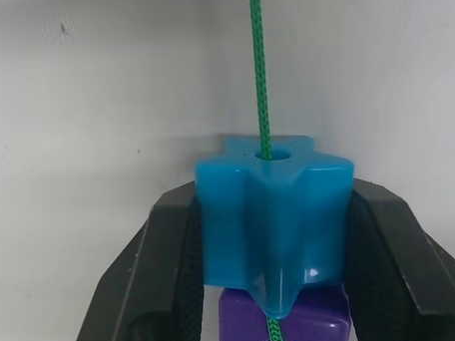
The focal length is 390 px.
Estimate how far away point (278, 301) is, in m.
0.078
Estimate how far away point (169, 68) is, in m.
0.096
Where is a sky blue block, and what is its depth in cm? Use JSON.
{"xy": [274, 213], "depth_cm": 7.3}
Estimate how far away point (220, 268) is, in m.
0.086
